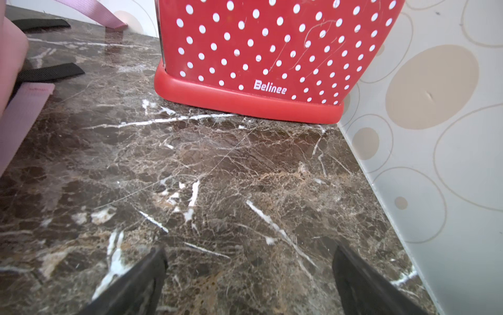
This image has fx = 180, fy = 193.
Q1. In the direction the gripper is pointing, how far off is the toaster at (272, 49)?
A1. 15.3 cm

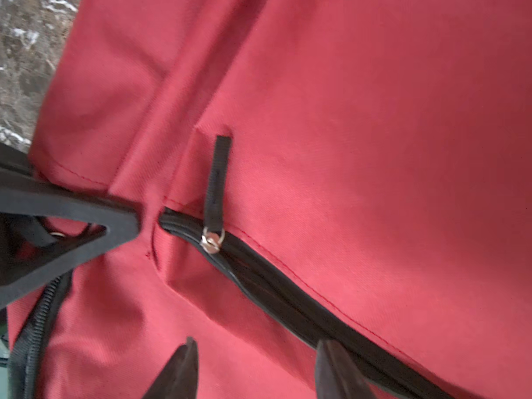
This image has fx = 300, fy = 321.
Q2. In the direction the gripper is pointing, how far off is the small silver slider at (211, 244)?
A2. 5.3 cm

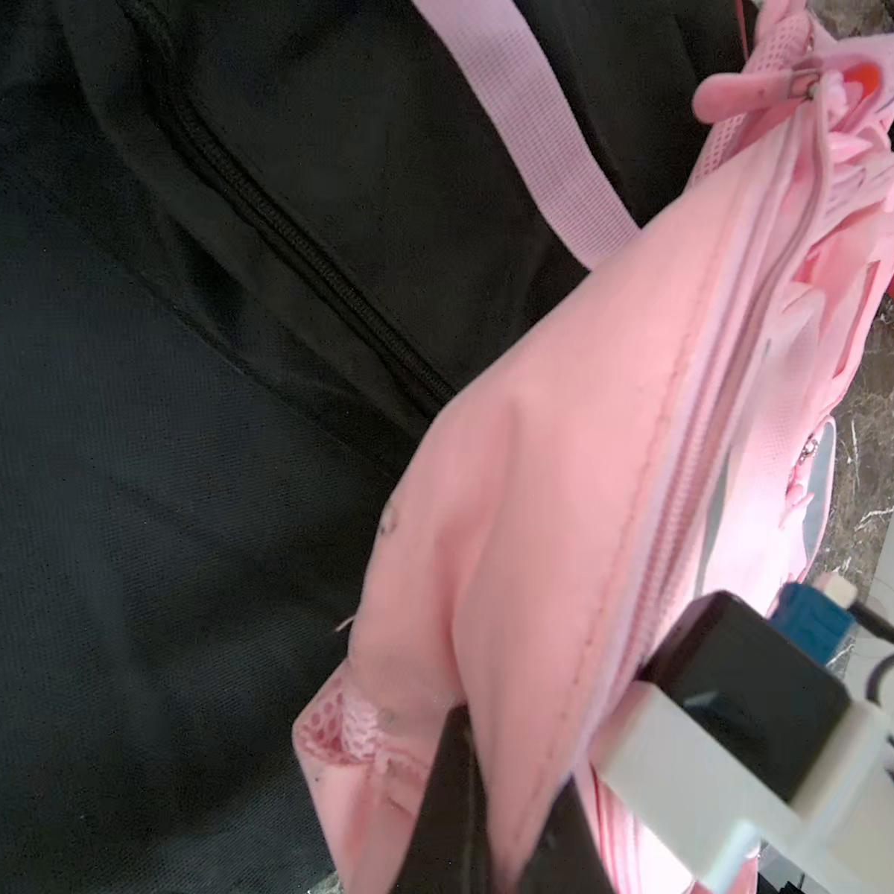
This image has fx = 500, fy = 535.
Q3. In the direction the gripper is pointing, how far off is the black bag at (20, 403)?
A3. 6.0 cm

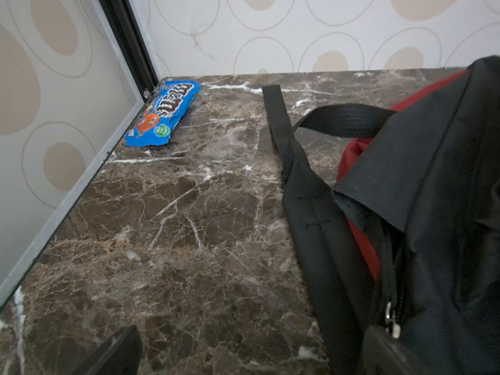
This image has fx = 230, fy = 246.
Q4. In the direction the gripper is pointing, how far off is the black backpack at (476, 214)?
A4. 4.5 cm

